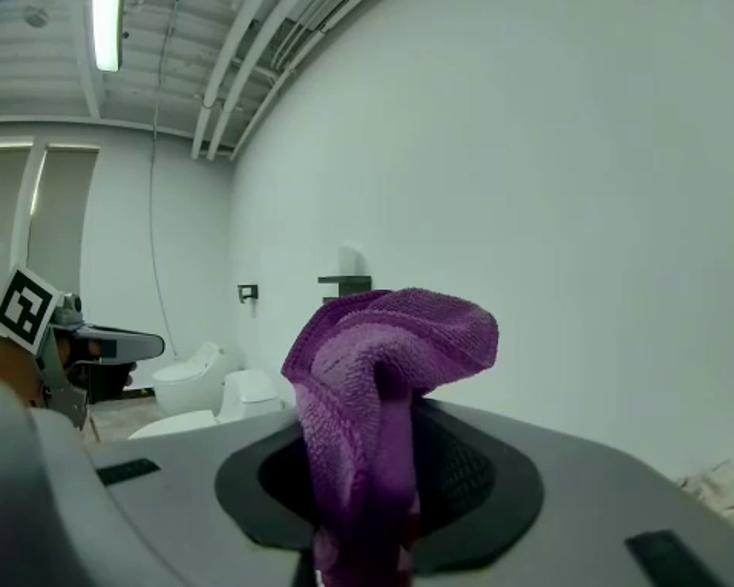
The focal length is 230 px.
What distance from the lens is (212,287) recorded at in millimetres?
2255

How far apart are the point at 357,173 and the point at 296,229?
1.488 ft

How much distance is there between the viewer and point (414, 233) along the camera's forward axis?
568 millimetres

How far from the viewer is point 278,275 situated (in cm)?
122.3

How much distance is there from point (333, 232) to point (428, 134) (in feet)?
1.507

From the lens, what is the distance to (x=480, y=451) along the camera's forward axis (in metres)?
0.059

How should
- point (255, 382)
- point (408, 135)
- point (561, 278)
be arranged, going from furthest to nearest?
point (255, 382) > point (408, 135) > point (561, 278)

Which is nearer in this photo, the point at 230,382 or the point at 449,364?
the point at 449,364

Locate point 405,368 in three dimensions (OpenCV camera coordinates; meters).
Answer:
(0.015, 0.030, 0.089)

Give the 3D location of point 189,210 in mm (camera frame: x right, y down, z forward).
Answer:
(-1899, -864, 2085)

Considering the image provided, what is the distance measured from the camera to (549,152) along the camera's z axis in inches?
12.69

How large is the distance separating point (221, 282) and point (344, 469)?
9.009ft

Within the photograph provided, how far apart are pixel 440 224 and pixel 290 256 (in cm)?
80.4

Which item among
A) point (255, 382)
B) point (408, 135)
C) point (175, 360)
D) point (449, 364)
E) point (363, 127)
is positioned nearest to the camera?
point (449, 364)

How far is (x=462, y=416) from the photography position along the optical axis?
0.081 m

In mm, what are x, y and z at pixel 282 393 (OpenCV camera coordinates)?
(-490, 572, 1253)

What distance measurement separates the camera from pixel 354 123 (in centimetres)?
74.0

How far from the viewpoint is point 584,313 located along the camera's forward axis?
11.88 inches

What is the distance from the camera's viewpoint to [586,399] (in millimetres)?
291

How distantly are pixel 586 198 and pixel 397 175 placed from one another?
1.517 ft

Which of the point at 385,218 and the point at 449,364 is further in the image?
the point at 385,218

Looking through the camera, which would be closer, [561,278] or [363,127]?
[561,278]

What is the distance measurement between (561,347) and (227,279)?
9.056 ft
